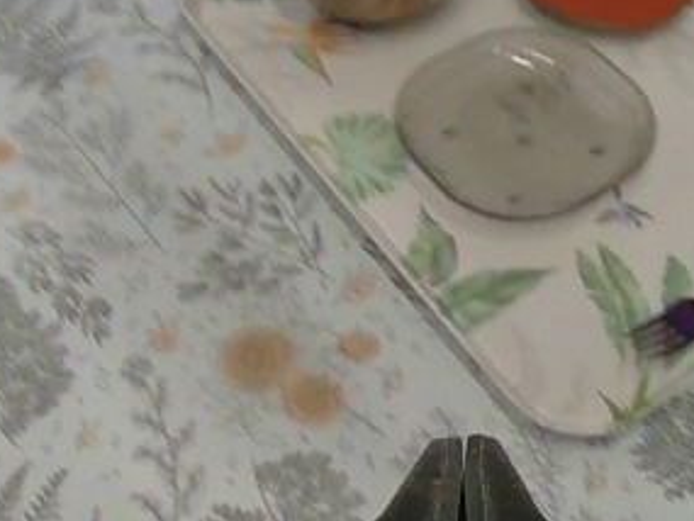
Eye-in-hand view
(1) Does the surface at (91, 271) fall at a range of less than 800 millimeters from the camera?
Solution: yes
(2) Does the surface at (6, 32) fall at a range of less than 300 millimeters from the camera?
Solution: no
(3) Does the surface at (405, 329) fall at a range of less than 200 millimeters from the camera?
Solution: no
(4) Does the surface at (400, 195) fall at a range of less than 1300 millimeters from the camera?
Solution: yes
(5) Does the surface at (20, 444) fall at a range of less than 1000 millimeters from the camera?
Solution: yes
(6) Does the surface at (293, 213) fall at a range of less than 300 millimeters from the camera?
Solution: no
